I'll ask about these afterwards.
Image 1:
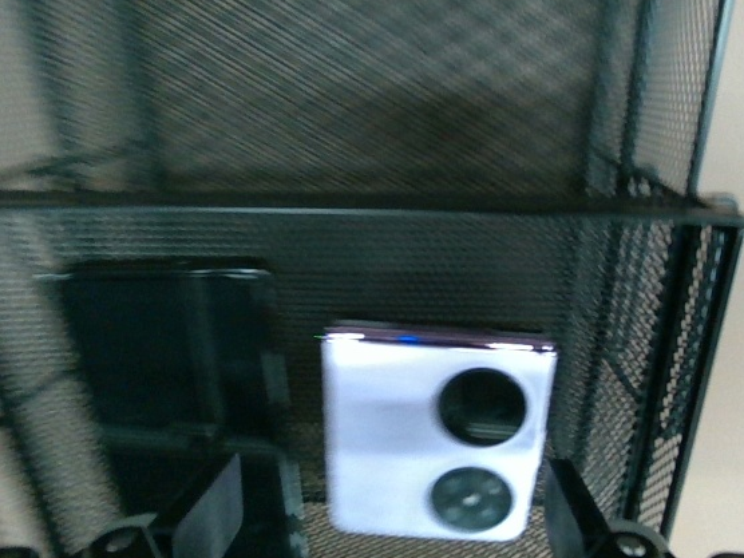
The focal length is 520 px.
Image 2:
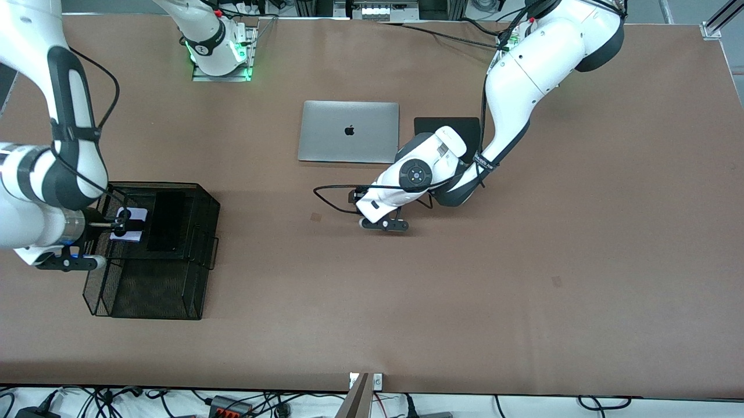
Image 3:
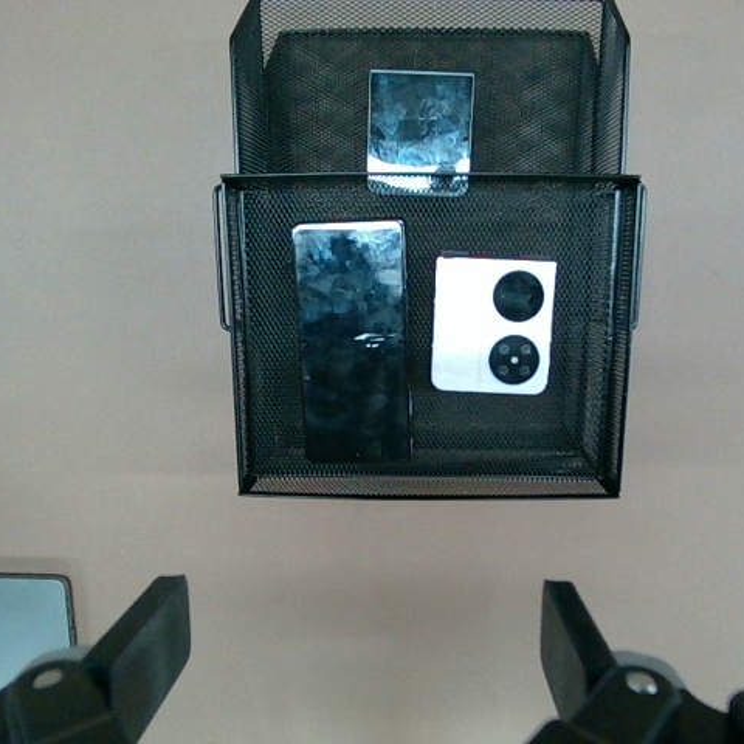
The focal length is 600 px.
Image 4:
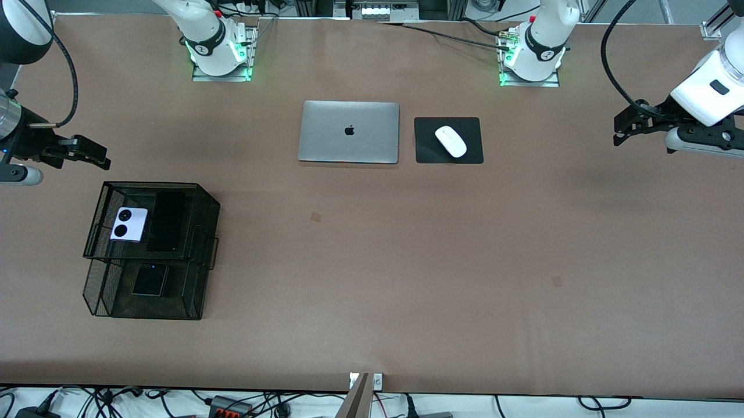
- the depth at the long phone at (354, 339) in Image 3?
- About 38.8 cm
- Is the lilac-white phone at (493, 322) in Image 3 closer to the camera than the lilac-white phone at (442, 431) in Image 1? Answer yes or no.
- No
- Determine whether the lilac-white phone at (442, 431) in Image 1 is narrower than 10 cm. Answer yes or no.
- Yes
